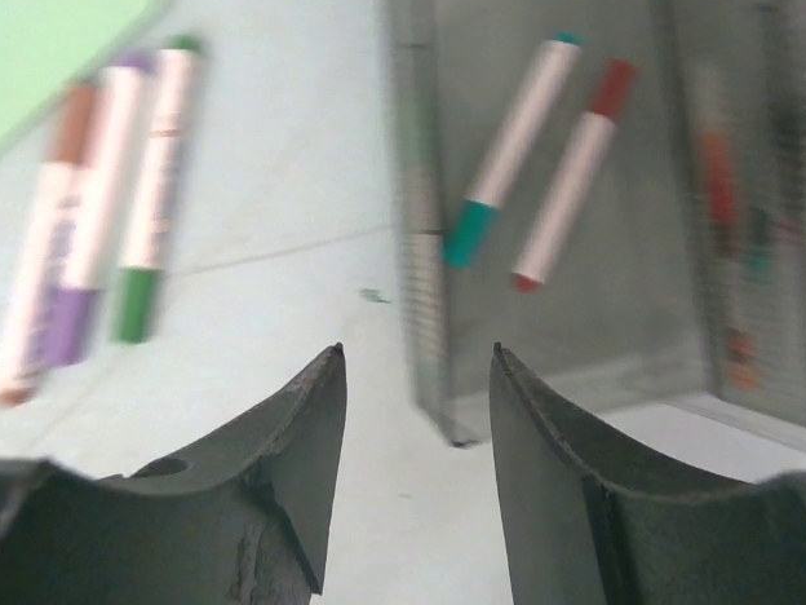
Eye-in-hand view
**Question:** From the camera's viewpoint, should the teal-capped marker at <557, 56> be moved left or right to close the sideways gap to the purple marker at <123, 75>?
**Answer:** left

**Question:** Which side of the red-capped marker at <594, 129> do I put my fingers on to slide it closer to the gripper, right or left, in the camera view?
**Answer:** right

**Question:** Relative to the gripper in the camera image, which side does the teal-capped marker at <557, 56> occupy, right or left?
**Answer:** right

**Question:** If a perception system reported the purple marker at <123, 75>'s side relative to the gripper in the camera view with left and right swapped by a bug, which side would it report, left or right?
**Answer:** right

